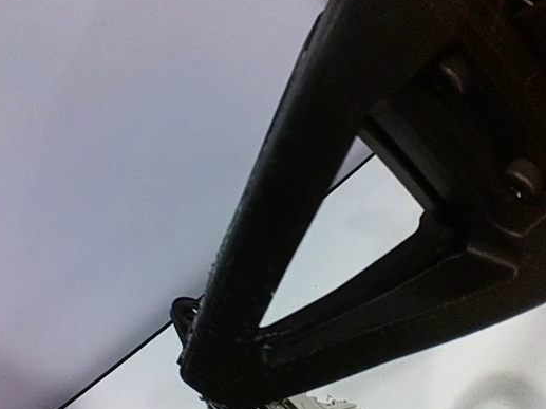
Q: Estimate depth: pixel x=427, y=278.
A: Roughly 2.5 in
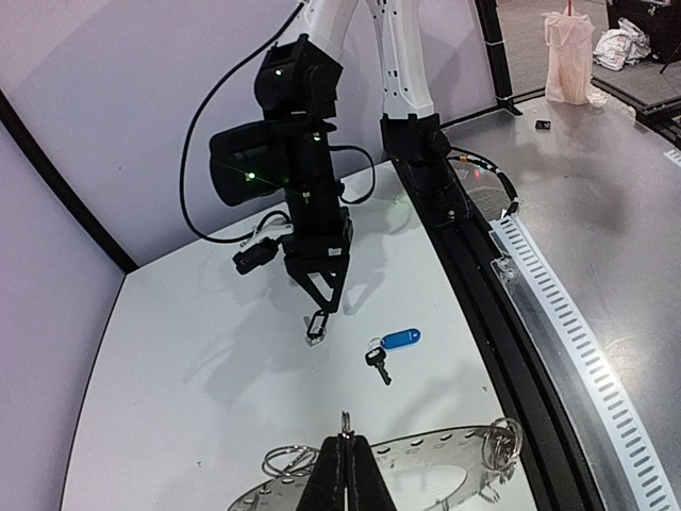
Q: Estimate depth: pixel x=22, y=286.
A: Roughly 21.2 in
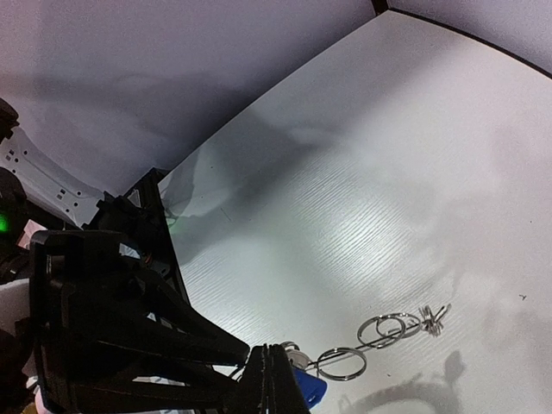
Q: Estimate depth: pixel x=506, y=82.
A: Roughly 13.4 in
